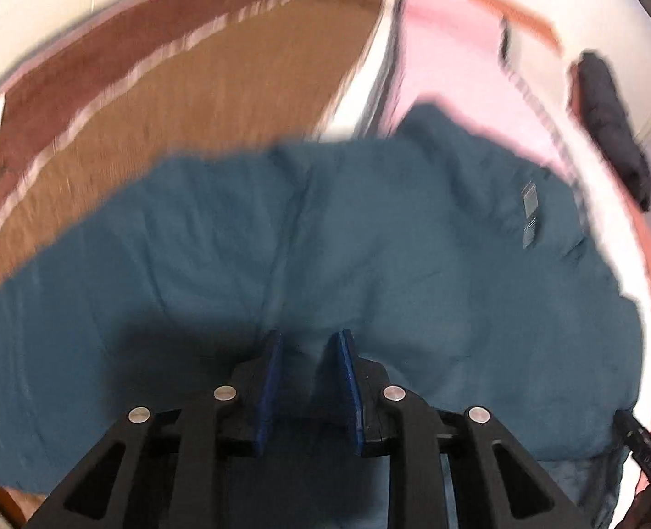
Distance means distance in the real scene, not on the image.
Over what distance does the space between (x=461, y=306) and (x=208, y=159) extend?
170 millimetres

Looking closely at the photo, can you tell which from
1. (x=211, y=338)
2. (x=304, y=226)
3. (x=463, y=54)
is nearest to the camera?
(x=211, y=338)

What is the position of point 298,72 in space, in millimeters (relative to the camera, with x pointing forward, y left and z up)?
(270, 26, 221)

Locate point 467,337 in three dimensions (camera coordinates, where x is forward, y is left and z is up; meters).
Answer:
(0.140, -0.079, -0.040)

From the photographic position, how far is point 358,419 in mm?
71

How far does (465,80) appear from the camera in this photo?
37.0 cm

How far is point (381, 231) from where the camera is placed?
153mm

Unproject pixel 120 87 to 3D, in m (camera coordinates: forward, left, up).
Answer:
(0.223, 0.240, 0.218)

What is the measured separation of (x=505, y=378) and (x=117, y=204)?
24.8 centimetres

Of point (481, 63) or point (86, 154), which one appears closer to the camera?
point (86, 154)

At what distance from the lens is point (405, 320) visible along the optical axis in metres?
0.136

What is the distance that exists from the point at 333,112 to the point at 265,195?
14.5 cm

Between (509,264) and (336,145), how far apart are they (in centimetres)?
14.2

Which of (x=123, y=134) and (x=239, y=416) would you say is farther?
(x=123, y=134)

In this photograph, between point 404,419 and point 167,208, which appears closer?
point 404,419

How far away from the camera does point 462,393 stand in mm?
126

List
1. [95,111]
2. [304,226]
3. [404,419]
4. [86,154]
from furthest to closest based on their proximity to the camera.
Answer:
[95,111] → [86,154] → [304,226] → [404,419]

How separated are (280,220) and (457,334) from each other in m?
0.113

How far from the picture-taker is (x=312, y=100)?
0.800ft

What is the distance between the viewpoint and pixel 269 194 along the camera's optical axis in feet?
0.489

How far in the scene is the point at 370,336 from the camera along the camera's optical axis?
5.15 inches

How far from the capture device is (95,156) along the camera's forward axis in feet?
0.575

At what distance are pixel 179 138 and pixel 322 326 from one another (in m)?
0.191
